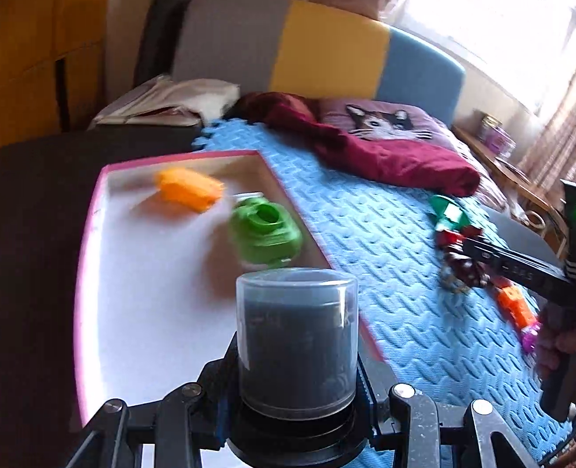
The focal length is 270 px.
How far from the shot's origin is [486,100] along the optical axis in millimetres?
1076

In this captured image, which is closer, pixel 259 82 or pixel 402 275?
pixel 402 275

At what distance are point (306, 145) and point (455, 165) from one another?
0.862 ft

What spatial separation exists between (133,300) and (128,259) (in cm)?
4.2

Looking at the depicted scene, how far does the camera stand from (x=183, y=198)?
0.831 ft

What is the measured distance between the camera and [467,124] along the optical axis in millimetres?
1179

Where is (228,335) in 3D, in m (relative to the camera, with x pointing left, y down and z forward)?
(0.042, 0.069, 0.176)

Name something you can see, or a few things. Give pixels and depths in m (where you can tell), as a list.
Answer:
- clear-capped dark canister (297, 340)
- pink-rimmed tray (91, 241): 0.182 m

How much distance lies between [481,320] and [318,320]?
27.5 cm

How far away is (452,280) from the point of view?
263 mm

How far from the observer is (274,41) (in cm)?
77.0

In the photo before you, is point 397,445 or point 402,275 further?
point 402,275

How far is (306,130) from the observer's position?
0.430m

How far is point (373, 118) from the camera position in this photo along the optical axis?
2.472 feet

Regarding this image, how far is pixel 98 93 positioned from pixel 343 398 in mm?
1497

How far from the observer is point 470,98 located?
3.564ft

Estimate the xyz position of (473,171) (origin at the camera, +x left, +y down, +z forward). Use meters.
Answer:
(-0.324, -0.121, 0.390)

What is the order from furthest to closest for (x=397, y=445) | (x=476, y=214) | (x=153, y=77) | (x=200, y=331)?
(x=153, y=77) → (x=476, y=214) → (x=200, y=331) → (x=397, y=445)
